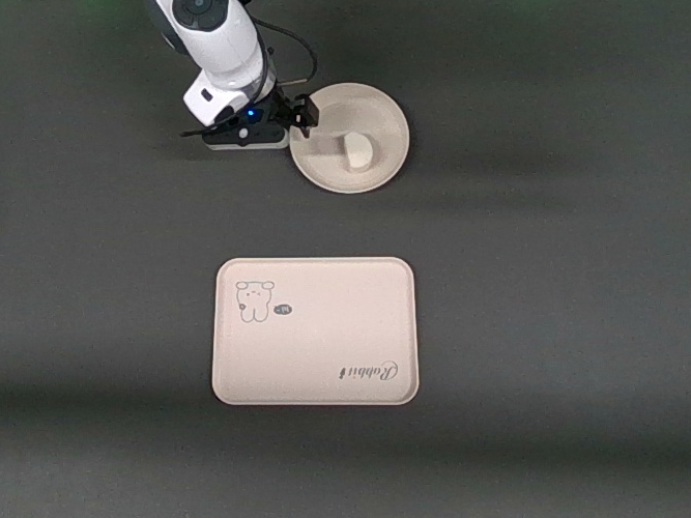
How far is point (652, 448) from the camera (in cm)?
94.7
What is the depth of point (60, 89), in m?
1.191
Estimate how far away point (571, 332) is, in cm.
100.7
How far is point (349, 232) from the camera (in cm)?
107.8
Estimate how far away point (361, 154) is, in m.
1.110
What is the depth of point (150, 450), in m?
0.980
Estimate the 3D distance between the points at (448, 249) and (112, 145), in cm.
58.3
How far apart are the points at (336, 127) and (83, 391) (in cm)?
57.0
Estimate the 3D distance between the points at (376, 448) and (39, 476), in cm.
48.5
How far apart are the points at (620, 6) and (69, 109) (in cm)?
98.6
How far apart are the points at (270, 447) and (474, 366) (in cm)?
32.1
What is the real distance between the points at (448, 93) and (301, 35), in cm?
27.6
